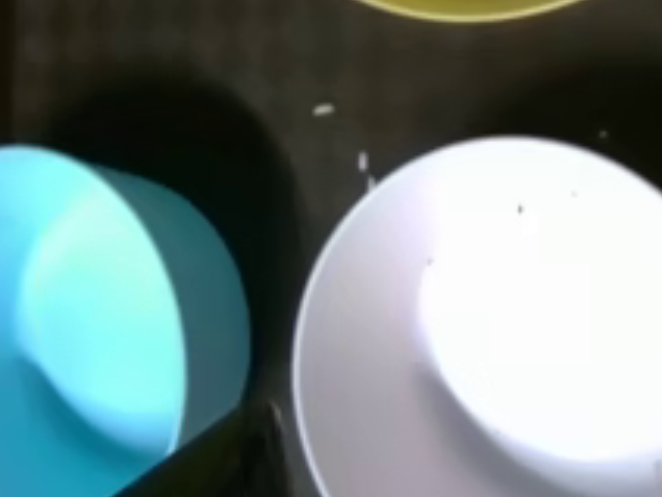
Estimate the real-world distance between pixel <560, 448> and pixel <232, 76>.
~6.0 inches.
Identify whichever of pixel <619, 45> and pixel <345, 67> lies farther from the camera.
Pixel <345, 67>.
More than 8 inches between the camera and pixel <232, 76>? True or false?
True.
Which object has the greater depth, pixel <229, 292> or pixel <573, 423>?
Pixel <229, 292>.
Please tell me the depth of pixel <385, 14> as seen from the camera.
~11.9 inches.
